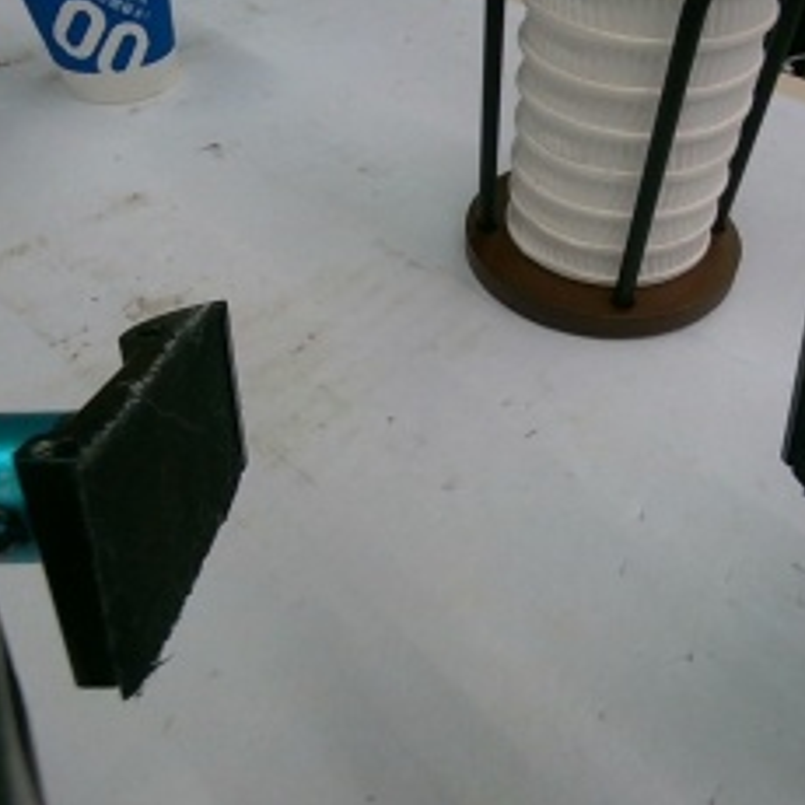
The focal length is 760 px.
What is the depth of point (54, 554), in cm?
7.1
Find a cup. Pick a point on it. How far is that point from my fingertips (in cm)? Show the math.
Where the fingertips would meet: pixel (515, 431), depth ≈ 11.2 cm
Cup: pixel (96, 8), depth ≈ 35.3 cm
Forward = object depth - fingertip depth = 35.3 - 11.2 = 24.1 cm
Right of the fingertips ≈ -17.6 cm
Down from the fingertips ≈ -18.3 cm
Distance = sqrt(forward^2 + right^2 + down^2) = sqrt(24.1^2 + (-17.6)^2 + (-18.3)^2) = 35.0 cm
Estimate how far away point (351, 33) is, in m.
0.454
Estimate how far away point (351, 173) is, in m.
0.343
